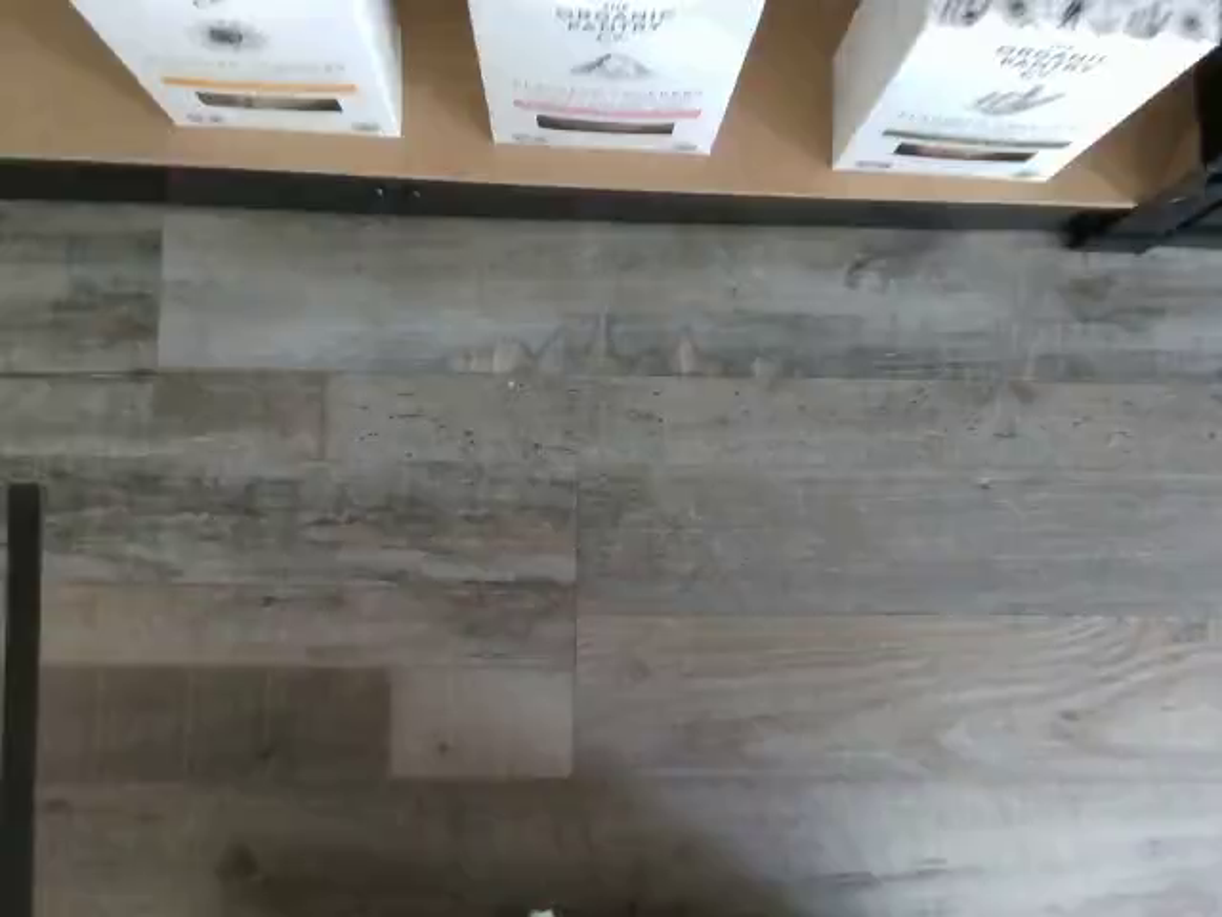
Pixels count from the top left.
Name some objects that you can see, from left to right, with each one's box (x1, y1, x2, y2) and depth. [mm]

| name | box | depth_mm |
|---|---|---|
| wooden shelf | [0, 0, 1195, 208] | 618 |
| white food box | [73, 0, 403, 138] | 545 |
| white food box | [470, 0, 764, 155] | 531 |
| white food box | [832, 0, 1222, 180] | 520 |

